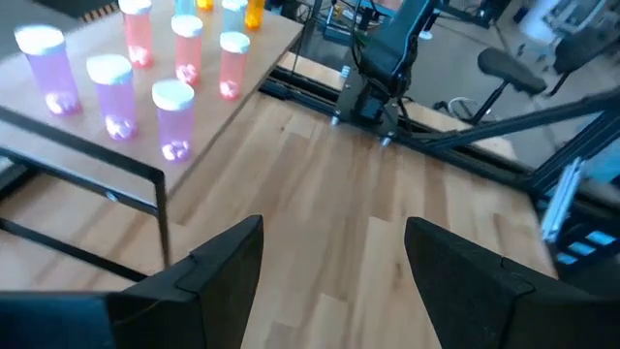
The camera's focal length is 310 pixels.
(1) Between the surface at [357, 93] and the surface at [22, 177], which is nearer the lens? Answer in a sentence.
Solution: The nearer one is the surface at [22, 177].
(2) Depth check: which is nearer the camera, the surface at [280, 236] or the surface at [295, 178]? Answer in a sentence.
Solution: The surface at [280, 236] is nearer the lens.
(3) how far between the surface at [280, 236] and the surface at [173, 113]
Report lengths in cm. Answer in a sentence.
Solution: It's about 23.1cm.
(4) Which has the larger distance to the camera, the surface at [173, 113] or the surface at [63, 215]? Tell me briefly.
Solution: Farther: the surface at [63, 215]
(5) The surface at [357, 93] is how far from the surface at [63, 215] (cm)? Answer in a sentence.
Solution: I get 52.5cm.
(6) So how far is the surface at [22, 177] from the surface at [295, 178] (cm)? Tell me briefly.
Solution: ~33.3cm
